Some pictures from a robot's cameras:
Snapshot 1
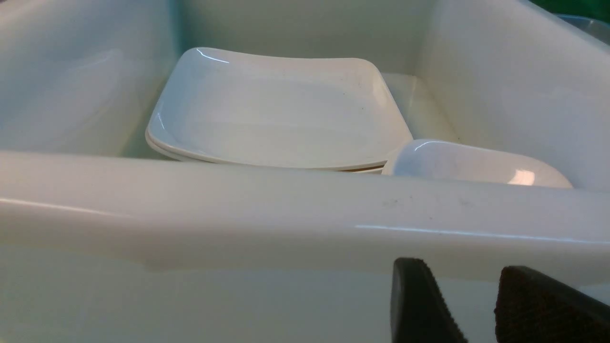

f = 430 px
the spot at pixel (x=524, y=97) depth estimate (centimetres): 34.9
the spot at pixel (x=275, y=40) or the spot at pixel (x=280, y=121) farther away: spot at pixel (x=275, y=40)
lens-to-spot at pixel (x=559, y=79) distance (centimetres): 31.2
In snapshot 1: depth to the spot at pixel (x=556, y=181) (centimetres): 28.7
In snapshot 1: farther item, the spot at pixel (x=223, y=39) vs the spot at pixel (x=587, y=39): spot at pixel (x=223, y=39)
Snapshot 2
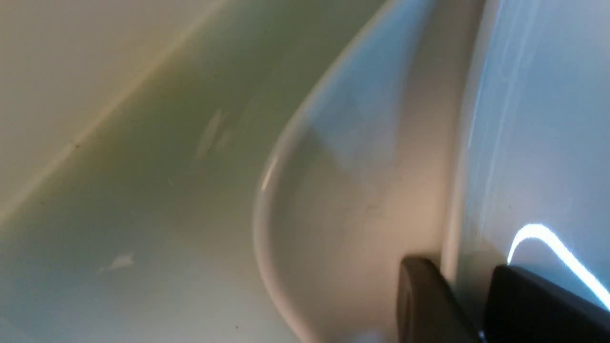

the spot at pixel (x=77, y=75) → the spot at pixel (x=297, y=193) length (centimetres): 5.9
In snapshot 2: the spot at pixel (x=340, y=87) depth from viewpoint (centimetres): 10.7
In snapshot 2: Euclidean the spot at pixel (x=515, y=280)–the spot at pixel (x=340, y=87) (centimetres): 6.2
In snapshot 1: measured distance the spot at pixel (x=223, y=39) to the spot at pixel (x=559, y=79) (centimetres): 37.8
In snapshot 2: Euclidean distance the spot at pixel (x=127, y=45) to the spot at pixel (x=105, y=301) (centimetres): 6.9
